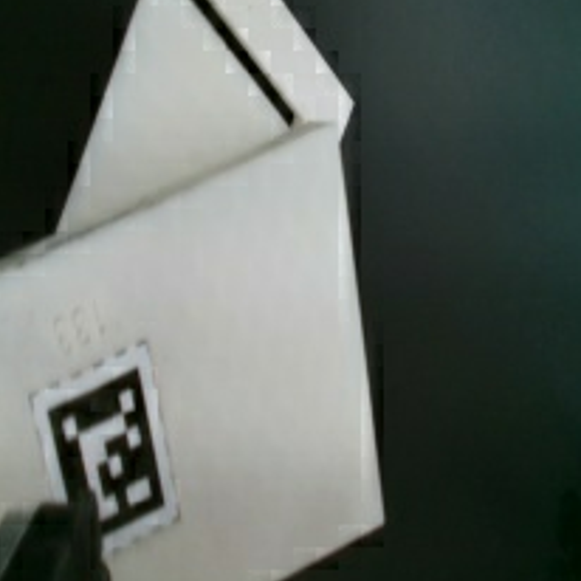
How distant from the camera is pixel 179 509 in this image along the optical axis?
0.330 ft

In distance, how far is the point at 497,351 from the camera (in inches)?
10.23

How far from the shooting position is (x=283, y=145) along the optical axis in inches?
3.69

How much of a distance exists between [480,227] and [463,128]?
0.110ft

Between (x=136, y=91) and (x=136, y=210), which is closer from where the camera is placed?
(x=136, y=210)

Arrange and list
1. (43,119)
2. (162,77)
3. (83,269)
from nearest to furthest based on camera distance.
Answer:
1. (83,269)
2. (162,77)
3. (43,119)

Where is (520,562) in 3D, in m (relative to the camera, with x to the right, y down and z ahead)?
(0.148, 0.099, 0.286)

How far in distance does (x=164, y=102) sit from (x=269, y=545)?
0.069 meters

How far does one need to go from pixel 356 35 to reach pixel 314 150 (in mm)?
139

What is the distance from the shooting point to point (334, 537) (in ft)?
0.350

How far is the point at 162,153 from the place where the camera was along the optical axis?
121 millimetres

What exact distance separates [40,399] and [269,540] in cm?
5.2

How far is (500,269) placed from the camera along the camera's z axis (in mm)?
251

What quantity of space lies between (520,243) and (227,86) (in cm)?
19.5

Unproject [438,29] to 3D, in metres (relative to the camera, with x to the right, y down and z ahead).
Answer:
(0.075, -0.074, 0.225)

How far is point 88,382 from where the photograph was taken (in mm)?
94

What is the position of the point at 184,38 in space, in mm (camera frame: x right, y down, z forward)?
(-28, -37, 118)

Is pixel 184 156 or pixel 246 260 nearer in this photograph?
pixel 246 260

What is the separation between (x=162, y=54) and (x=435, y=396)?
19.9 cm

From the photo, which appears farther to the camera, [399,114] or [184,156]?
[399,114]

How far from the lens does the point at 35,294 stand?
91mm

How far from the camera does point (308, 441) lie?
0.103 meters

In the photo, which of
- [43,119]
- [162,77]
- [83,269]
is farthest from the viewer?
[43,119]
